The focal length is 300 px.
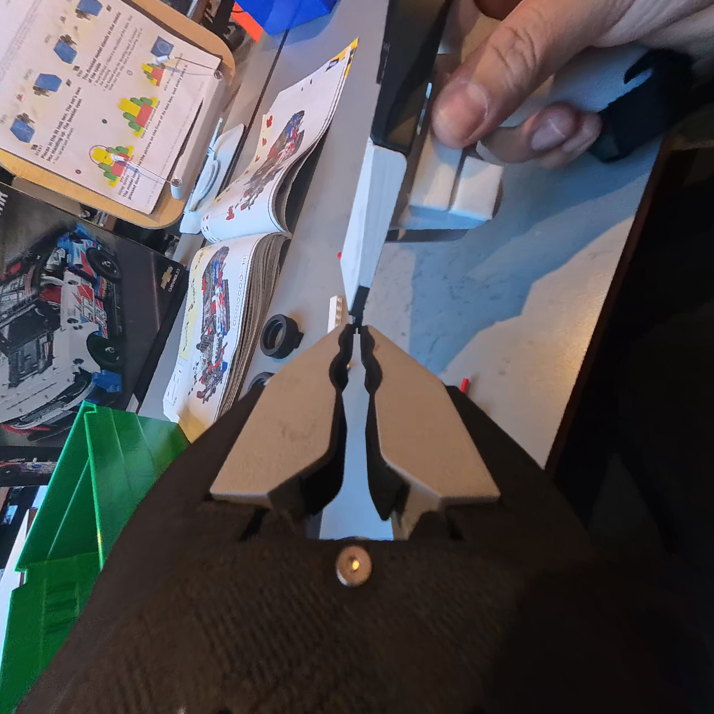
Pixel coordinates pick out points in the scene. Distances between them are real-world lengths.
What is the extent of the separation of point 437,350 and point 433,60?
0.132 m

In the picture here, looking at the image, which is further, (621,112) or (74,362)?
(74,362)

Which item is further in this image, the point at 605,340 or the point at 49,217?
the point at 49,217

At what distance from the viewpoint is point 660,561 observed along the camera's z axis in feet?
0.576

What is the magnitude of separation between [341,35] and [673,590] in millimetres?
631

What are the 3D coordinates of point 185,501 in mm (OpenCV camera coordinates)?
(-36, 30, 63)

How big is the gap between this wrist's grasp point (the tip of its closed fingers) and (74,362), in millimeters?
598

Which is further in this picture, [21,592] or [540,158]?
[21,592]

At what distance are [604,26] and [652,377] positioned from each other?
0.632ft

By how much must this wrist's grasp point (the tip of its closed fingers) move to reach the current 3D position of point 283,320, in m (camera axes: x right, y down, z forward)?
(-0.069, -0.019, 0.129)

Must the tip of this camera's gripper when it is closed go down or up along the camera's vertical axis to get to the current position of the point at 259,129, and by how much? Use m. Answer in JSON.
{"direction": "up", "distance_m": 0.371}

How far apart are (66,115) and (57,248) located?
188mm

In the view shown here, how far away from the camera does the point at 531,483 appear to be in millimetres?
67

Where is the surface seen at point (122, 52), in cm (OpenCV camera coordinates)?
(-35.2, -45.8, 45.0)

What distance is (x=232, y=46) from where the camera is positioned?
7.821 feet

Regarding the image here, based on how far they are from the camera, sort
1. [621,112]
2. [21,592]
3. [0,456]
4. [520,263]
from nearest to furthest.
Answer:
1. [621,112]
2. [520,263]
3. [21,592]
4. [0,456]

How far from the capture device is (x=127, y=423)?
33.6 centimetres

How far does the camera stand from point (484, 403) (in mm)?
161

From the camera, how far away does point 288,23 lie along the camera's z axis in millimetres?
527

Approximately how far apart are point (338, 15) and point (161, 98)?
0.292 metres

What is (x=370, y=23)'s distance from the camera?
35.3cm

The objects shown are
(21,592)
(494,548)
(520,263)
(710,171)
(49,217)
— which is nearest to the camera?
(494,548)

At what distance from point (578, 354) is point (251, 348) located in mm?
288

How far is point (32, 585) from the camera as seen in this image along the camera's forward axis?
1.071 ft

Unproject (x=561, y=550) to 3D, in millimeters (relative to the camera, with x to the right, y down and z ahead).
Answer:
(38, 36, 56)

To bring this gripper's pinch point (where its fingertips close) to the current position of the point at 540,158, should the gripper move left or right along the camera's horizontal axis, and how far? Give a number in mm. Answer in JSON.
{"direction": "right", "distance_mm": 88}

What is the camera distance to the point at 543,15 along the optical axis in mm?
92
